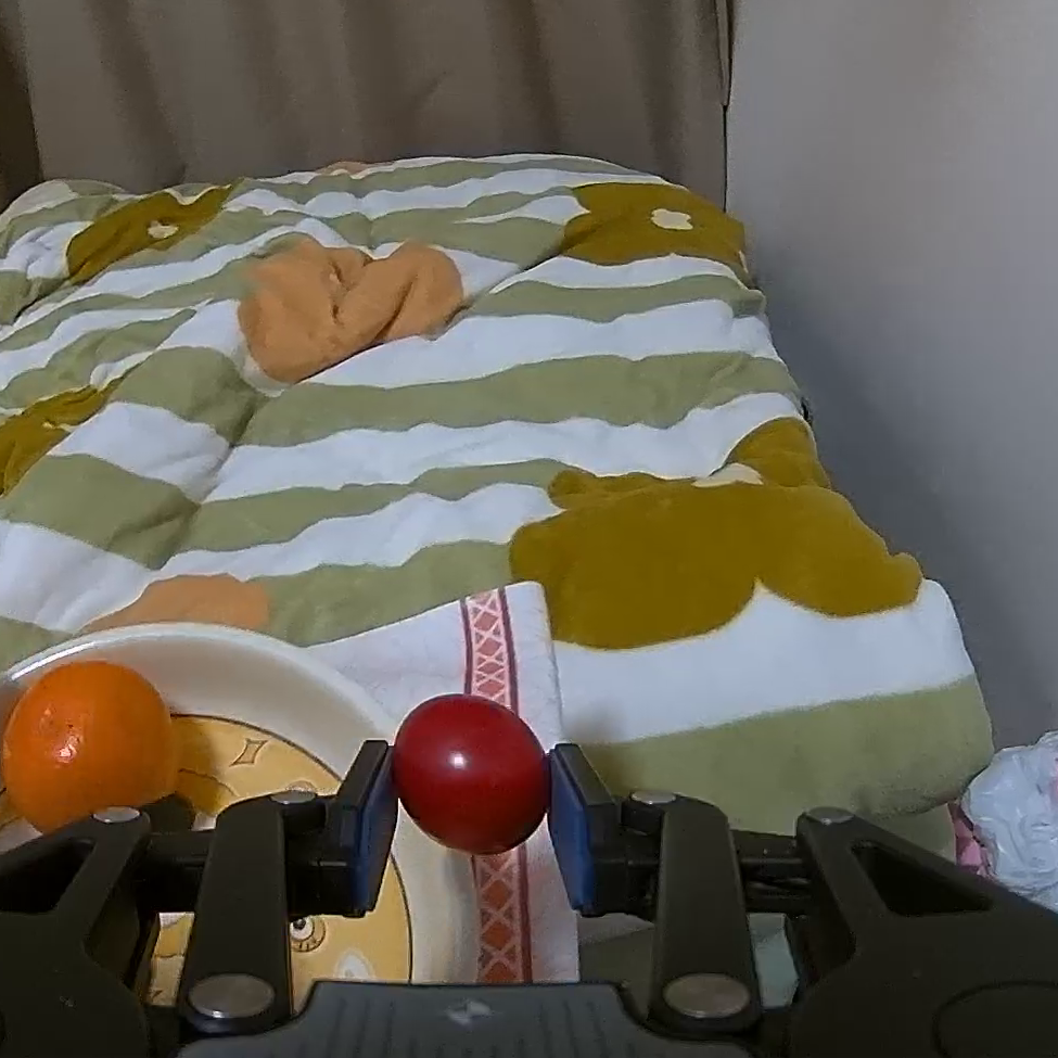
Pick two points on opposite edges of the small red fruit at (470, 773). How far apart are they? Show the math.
True span ≈ 2.6 cm
Endpoints: (470, 696), (470, 852)
Apparent span = 852 − 696 = 156 px
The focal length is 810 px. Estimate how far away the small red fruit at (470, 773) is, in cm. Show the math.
Depth = focal length × true span / apparent span = 810 × 2.6 / 156 = 13.5 cm
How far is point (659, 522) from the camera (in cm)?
43.2
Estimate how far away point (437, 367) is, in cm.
70.1
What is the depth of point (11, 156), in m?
1.05
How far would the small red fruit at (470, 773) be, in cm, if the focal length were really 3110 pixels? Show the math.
Depth = focal length × true span / apparent span = 3110 × 2.6 / 156 = 51.8 cm
